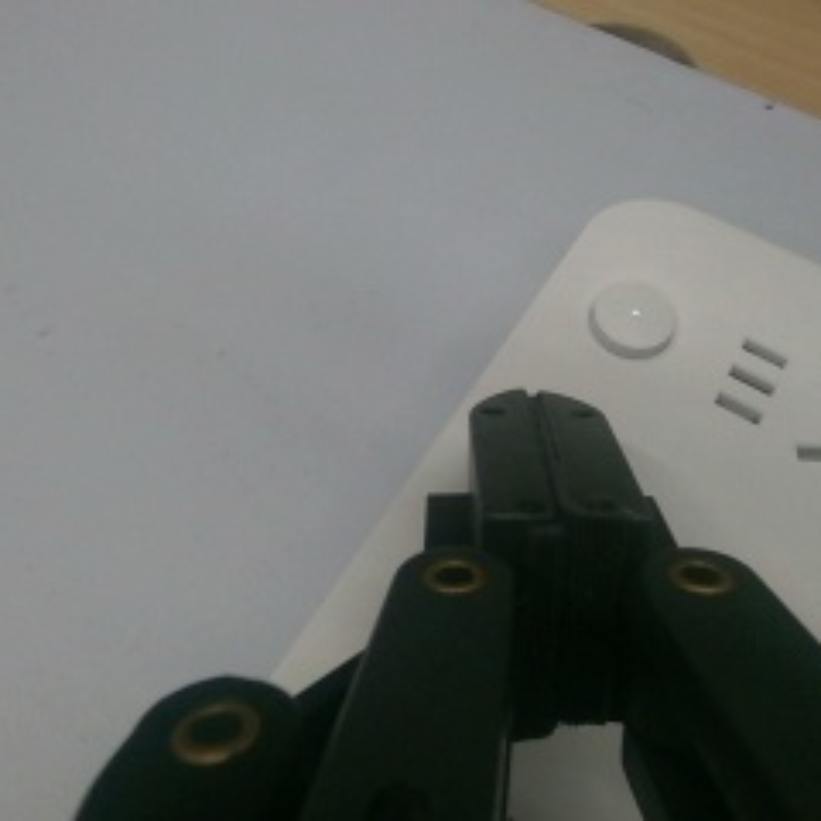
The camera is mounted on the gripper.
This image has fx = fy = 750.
Edge to edge, the round button at pixel (631, 316) spans 1.5 centimeters.
The estimated depth of the round button at pixel (631, 316) from the camera is 12.7 centimeters.
